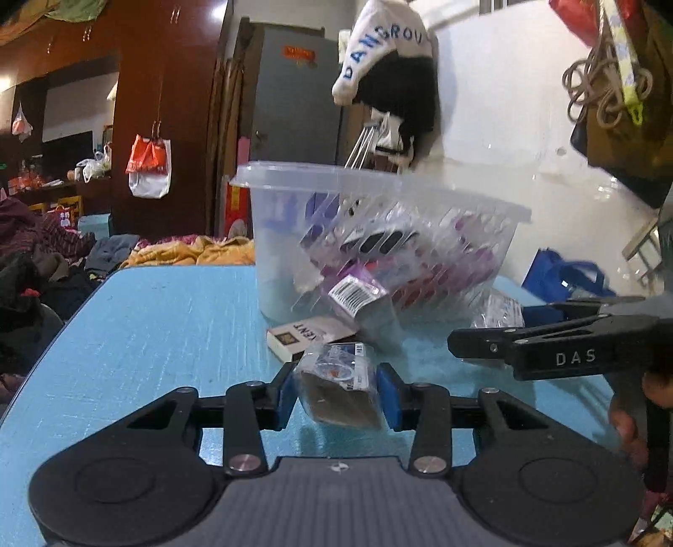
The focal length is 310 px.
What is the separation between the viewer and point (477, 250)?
0.896ft

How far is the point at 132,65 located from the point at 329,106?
1717 mm

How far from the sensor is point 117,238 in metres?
1.156

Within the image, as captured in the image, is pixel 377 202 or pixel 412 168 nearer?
pixel 377 202

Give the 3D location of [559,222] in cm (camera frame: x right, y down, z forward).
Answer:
(62.4, -21.6, 70.2)

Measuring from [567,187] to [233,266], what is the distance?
0.860 m

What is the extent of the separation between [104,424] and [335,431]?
0.141 metres

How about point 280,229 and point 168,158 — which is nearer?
point 280,229

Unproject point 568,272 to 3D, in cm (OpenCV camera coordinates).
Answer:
(60.2, -7.0, 65.3)

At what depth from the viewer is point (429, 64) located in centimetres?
111.6

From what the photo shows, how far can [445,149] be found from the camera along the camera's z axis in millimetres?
1182

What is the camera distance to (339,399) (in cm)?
13.0

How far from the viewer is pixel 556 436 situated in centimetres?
6.0

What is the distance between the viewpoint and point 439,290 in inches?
11.30

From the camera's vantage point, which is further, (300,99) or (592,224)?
(300,99)

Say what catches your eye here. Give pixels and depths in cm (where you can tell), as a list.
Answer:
- white Kent carton (309, 337)
- blue worktop (147, 337): 22.4 cm
- blue bag (564, 274): 65.9 cm
- purple box (364, 303): 20.6 cm
- small cellophane-wrapped pack (337, 389): 12.9 cm
- clear slotted basket (379, 236)

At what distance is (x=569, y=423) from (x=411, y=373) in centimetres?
13.8

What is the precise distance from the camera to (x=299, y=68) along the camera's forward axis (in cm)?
212.2
